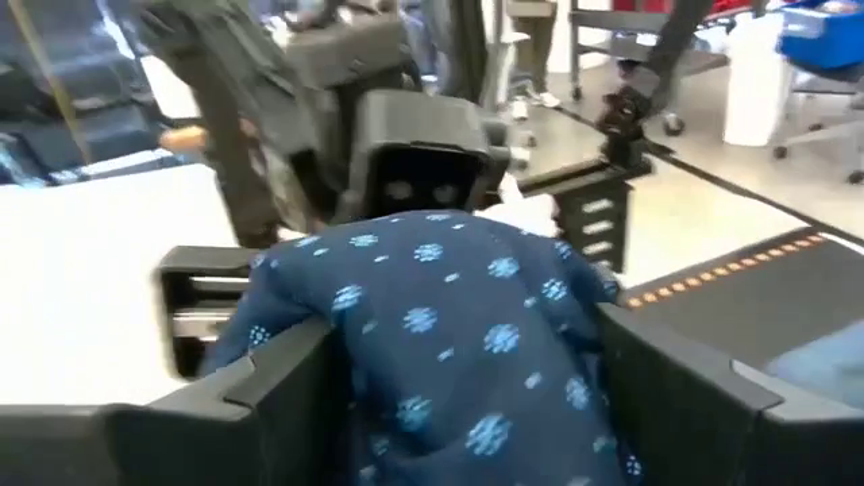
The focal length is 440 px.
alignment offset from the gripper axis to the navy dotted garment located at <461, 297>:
Left 0.005 m, up 0.016 m
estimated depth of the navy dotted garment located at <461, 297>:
0.088 m
